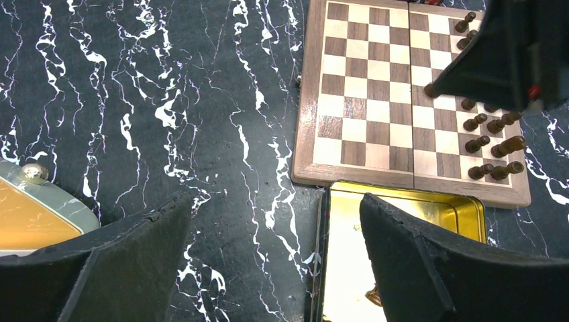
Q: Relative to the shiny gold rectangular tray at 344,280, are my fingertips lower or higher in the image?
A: Higher.
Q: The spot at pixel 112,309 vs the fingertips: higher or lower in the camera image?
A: Lower.
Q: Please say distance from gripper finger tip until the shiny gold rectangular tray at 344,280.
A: 8.8 inches.
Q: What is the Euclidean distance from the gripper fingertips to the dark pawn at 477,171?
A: 11.9 inches.
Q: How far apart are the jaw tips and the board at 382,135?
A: 9.8 inches.
